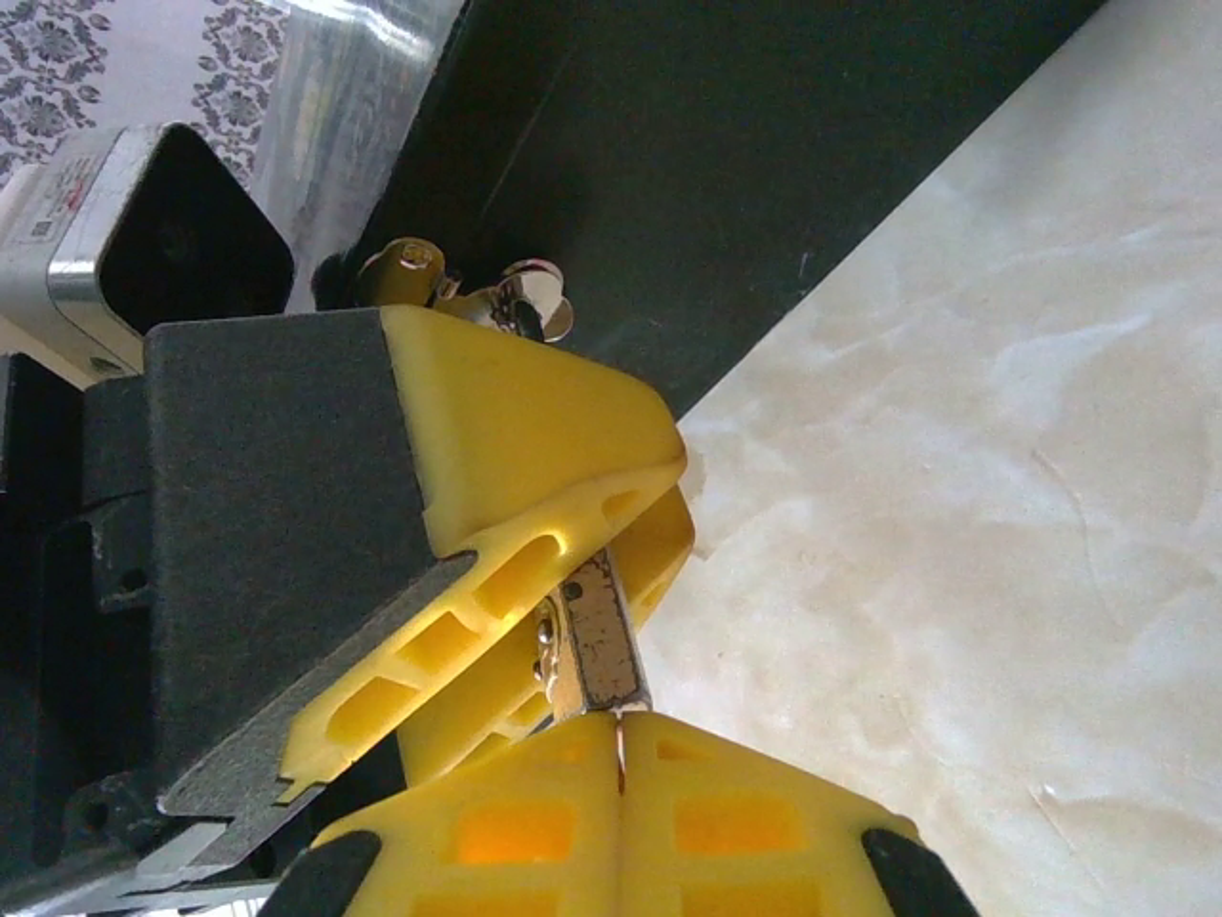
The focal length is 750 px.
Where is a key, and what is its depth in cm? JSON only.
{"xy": [621, 759], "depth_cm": 7.7}
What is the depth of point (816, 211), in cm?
13.3
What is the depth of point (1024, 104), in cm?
11.9
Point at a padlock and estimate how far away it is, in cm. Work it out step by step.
Location: (608, 650)
Endpoints: (566, 579), (598, 711)
Size in pixels = √((598 − 566)² + (711 − 579)²) = 136 px
Actual size ≈ 1.6 cm
Distance = focal length × actual size ÷ size in pixels = 750 × 1.6 ÷ 136 = 8.8 cm
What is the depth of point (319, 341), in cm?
9.0
